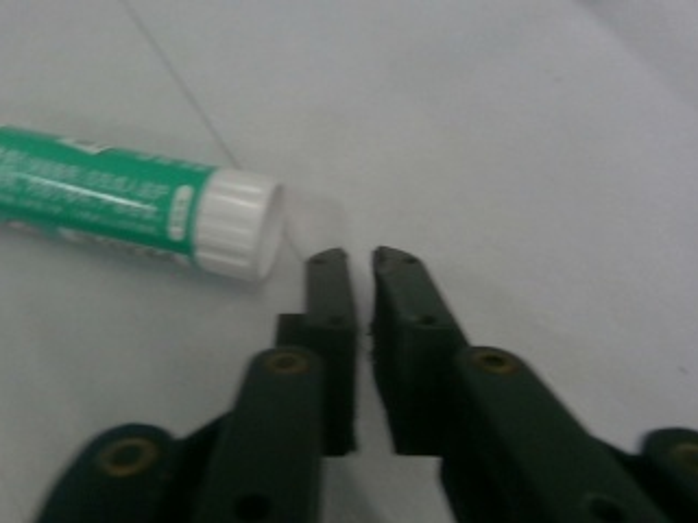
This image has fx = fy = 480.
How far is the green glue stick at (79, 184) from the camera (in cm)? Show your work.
True size ≈ 2.3 cm
Edges: (68, 238), (89, 143)
Size in pixels = sqrt((89 - 68)^2 + (238 - 143)^2) = 97 px
Distance = focal length * true size / size in pixels = 480 * 2.3 / 97 = 11.4 cm
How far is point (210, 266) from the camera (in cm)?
11.0
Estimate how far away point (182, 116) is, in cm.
13.6
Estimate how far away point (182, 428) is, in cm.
11.7
